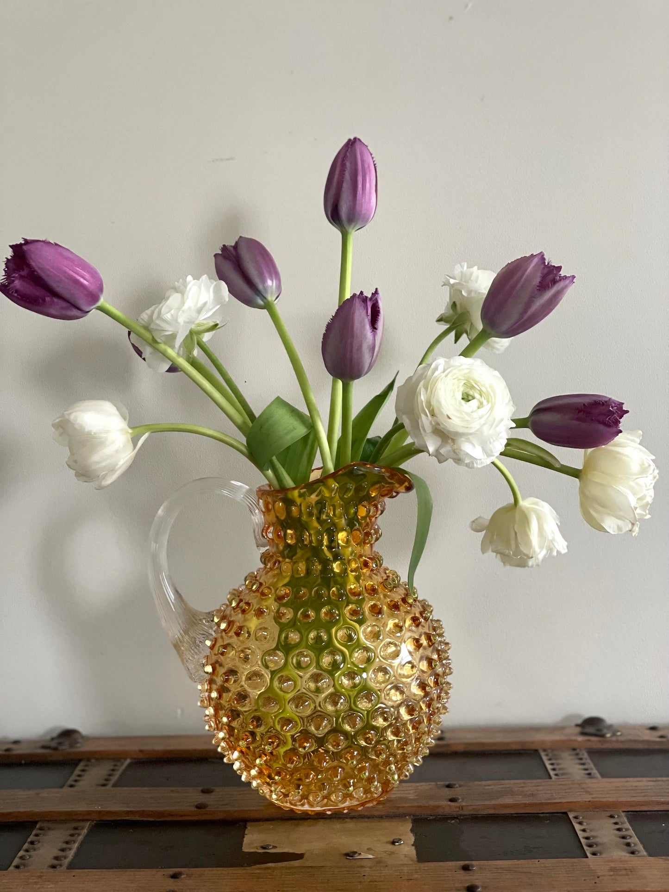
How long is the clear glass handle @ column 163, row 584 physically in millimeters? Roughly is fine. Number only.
139
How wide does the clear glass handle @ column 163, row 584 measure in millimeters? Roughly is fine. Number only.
81
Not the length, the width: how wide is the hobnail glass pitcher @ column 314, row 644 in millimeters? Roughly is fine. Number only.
165
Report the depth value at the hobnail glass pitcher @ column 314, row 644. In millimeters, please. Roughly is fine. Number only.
679
